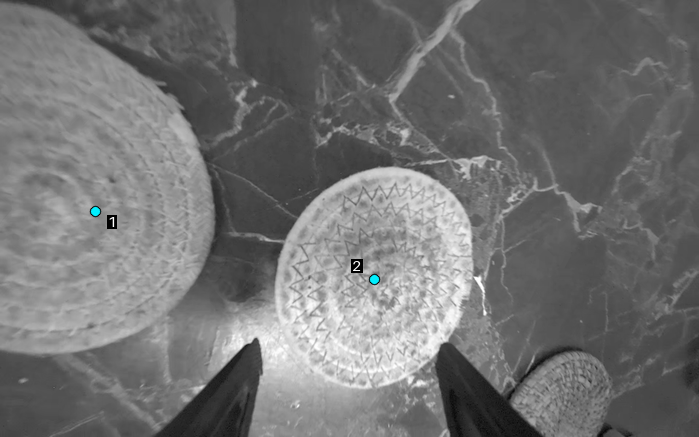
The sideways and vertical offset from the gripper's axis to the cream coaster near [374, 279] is 14 mm to the right and 9 mm up.
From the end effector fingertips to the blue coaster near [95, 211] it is 104 mm.
